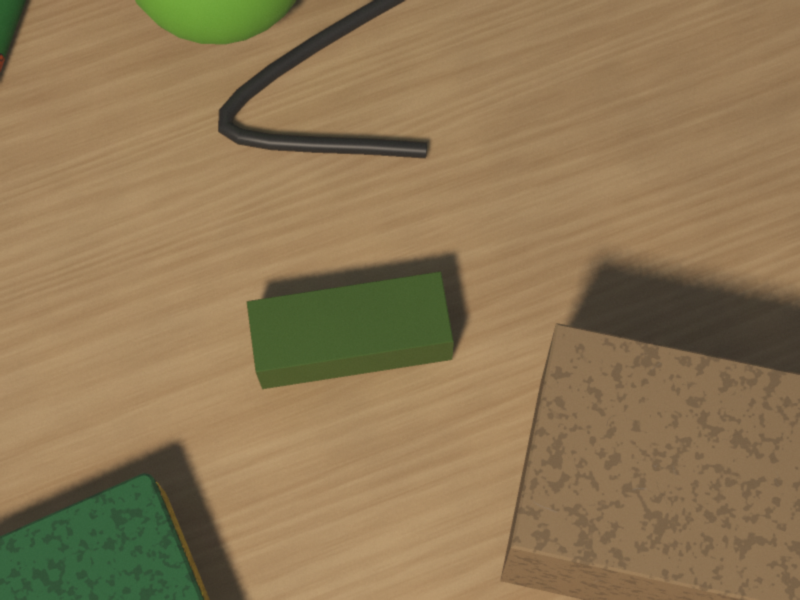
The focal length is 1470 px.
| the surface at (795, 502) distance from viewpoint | 16.6 in |
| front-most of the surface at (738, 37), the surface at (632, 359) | the surface at (632, 359) |
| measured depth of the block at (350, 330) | 19.2 in |
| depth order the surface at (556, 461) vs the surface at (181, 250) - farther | the surface at (181, 250) |
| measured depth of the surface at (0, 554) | 18.1 in |
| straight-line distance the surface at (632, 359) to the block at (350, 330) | 3.9 in |
